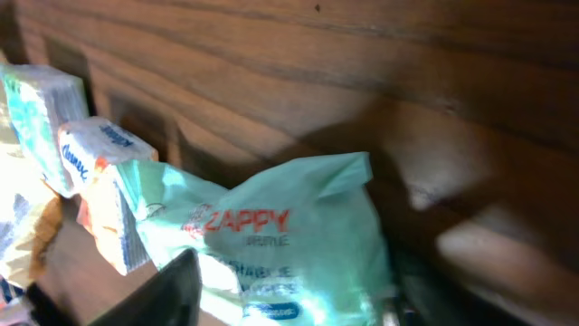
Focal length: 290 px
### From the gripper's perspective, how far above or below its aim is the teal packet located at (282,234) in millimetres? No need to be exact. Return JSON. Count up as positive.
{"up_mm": 19}

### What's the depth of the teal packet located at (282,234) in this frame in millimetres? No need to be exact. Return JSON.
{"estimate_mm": 82}

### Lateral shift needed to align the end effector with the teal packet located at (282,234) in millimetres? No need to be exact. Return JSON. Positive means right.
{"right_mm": -1}

